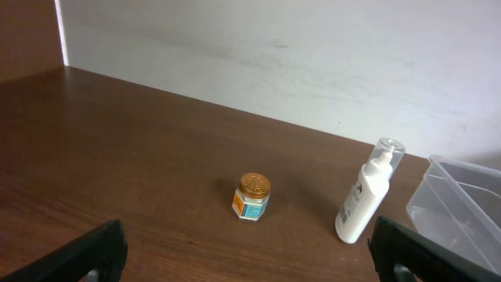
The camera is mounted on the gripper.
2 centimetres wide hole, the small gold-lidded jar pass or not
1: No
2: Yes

1: No

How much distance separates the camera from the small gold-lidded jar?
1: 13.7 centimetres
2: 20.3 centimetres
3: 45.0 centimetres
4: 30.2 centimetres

4: 30.2 centimetres

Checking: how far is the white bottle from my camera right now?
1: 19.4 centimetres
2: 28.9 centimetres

2: 28.9 centimetres

